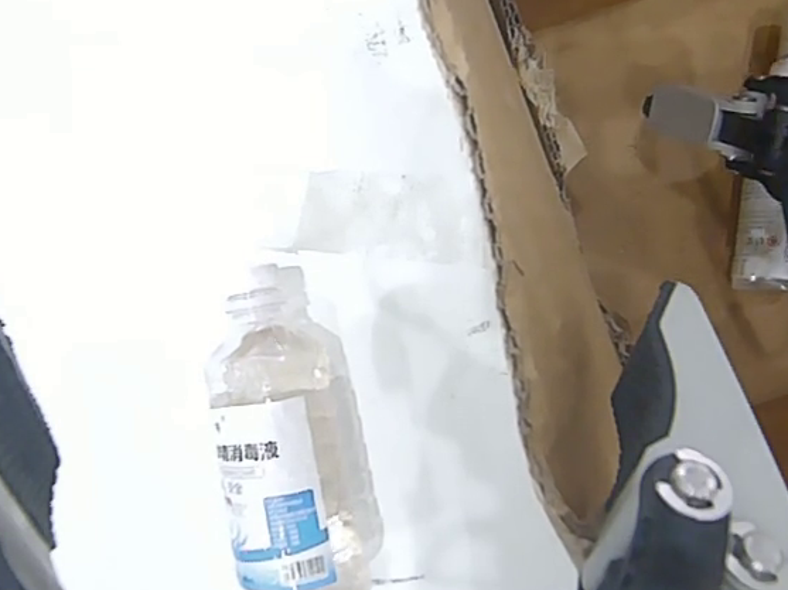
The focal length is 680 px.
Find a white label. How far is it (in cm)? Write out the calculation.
Position in the image: (277, 536)
Opposite edges: (228, 506), (321, 490)
Apparent span = sqrt((321 - 228)^2 + (506 - 490)^2) = 94 px
True span ≈ 4.6 cm
Distance = focal length * true span / apparent span = 680 * 4.6 / 94 = 33.3 cm
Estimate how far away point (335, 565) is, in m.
0.32
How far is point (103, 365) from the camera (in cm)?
39.6
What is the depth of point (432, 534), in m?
0.37
